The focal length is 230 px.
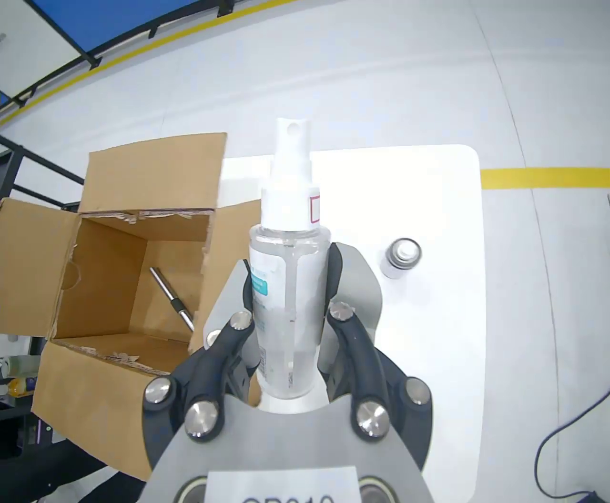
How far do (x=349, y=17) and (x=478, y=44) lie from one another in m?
0.803

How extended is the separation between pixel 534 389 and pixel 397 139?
112.1 centimetres

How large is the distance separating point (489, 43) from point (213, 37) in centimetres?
184.4

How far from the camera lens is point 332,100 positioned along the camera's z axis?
1.256 metres

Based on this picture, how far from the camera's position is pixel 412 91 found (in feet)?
3.749

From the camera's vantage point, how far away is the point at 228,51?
1.579 m

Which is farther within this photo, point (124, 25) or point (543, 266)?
point (124, 25)

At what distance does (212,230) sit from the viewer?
0.315 meters

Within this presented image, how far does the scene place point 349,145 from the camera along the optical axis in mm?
1160

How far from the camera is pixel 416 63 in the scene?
3.865ft

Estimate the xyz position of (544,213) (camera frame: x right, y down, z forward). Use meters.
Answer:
(0.987, -0.148, 0.836)

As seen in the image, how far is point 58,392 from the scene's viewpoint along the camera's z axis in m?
0.322

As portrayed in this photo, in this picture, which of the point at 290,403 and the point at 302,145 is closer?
the point at 302,145

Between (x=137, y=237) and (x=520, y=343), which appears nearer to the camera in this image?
(x=137, y=237)

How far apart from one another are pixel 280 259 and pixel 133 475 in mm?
366

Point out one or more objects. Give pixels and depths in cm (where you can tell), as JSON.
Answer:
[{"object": "clear spray bottle", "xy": [288, 305]}, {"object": "small can", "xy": [401, 258], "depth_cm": 30.2}]

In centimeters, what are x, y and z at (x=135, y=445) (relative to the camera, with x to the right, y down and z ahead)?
(-19.5, 23.7, 27.0)

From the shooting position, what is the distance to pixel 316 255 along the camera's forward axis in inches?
3.84
